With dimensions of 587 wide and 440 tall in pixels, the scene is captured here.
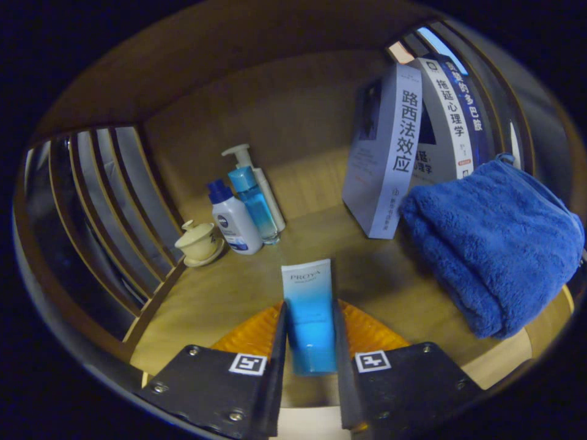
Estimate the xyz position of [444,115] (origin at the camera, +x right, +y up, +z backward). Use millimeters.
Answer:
(163, 138, -144)

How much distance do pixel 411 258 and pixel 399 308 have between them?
0.075 meters

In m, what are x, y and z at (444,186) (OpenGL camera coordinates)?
(0.141, 0.039, -0.148)

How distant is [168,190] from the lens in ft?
1.139

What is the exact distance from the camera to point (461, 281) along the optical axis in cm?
9.5

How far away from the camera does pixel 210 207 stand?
37.1 cm

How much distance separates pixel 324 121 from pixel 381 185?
0.187 meters

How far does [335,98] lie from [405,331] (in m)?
0.380

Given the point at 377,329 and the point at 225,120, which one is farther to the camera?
the point at 225,120

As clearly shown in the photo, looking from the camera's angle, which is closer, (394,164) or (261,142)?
(394,164)

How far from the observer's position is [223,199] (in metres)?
0.274

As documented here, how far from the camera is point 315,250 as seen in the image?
10.14 inches

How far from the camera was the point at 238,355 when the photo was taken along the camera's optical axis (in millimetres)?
62

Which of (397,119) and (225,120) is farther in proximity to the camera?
(225,120)

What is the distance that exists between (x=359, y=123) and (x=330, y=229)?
20.1 cm

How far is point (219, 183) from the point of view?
273mm

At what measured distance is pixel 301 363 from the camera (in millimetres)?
97

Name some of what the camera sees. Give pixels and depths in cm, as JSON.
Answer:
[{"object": "plain wooden back wall", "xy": [288, 116], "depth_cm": 29.7}]
